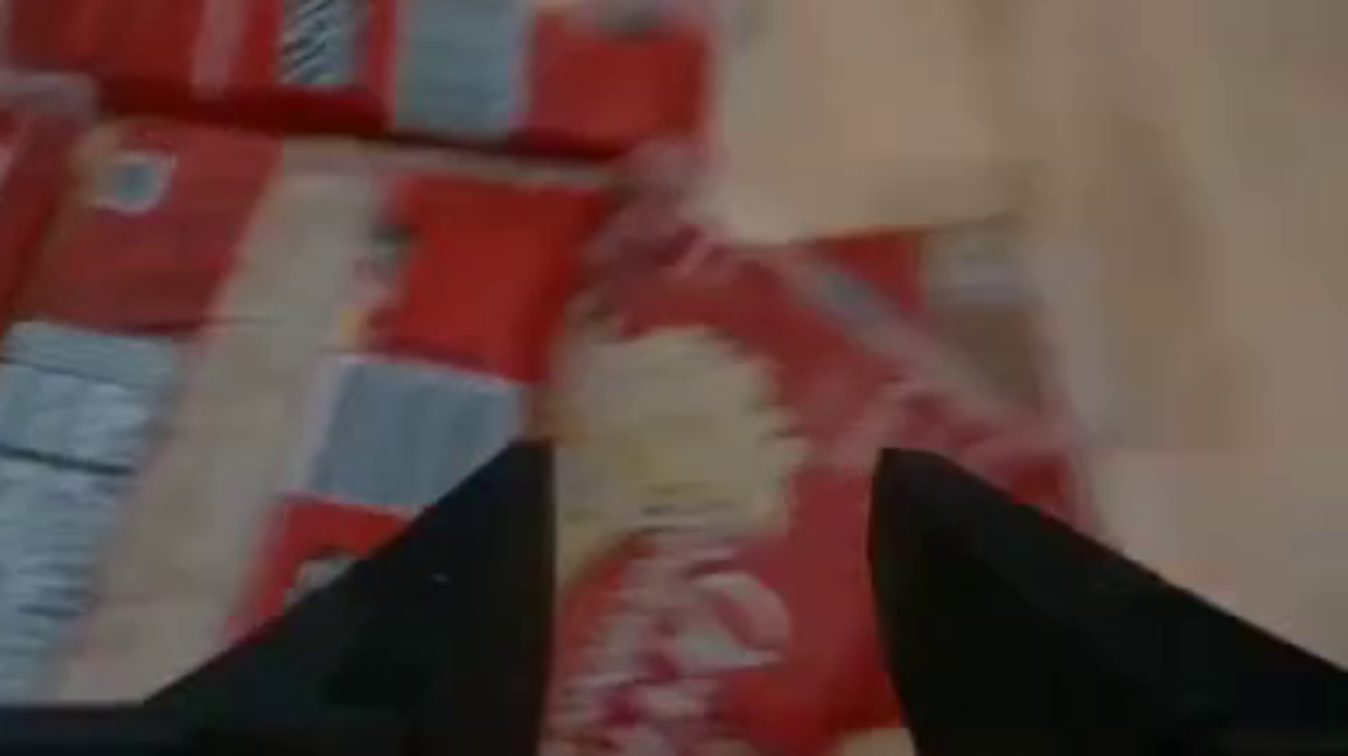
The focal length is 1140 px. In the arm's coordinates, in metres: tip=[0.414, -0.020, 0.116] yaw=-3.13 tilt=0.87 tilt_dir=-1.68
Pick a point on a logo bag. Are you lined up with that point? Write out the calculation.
Logo bag: at (723, 421)
Spot straight below the gripper: (594, 715)
Offset right in the picture ≈ 0.027 m
Offset up in the picture ≈ 0.061 m
Picture right, in the arm's axes = (cos(yaw), sin(yaw)) = (cos(-3.13), sin(-3.13)) = (-1.000, -0.012)
Picture up, in the arm's axes = (-sin(yaw), cos(yaw)) = (0.012, -1.000)
Move = offset right × picture right + offset up × picture up = 0.027 × (-1.000, -0.012) + 0.061 × (0.012, -1.000) = (-0.026, -0.061) m
New position = tip + move = (0.414, -0.020) + (-0.026, -0.061) = (0.388, -0.081) m
Distance to move = √((-0.026)² + (-0.061)²) = 0.066 m
Lined up (within 0.02 m)? 0.066 ≥ 0.02, so no
